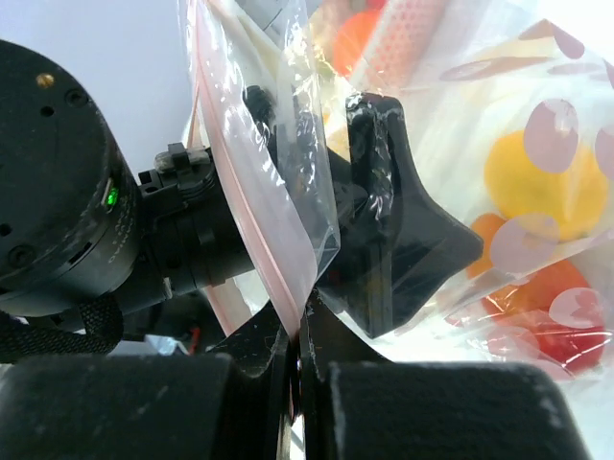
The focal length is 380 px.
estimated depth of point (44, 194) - 103 millimetres
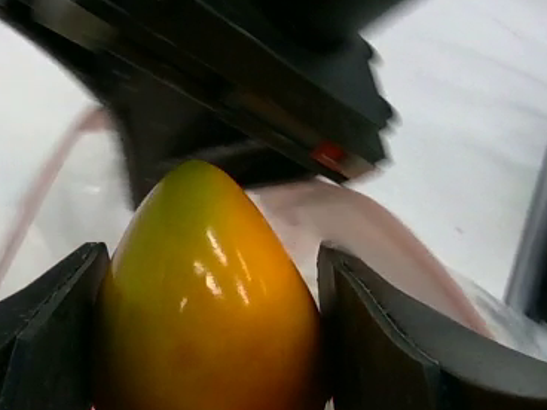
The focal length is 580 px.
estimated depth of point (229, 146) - 164 millimetres
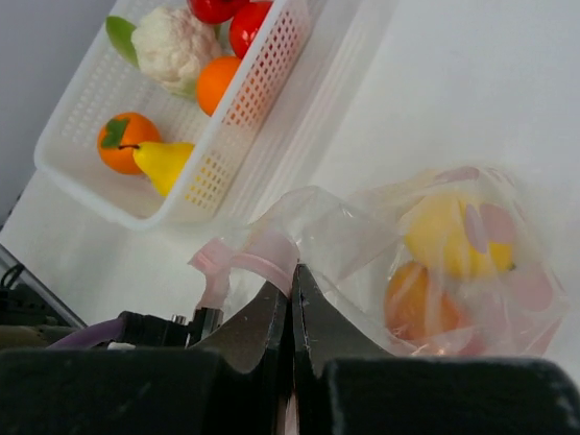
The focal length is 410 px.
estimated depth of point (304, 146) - 456 millimetres
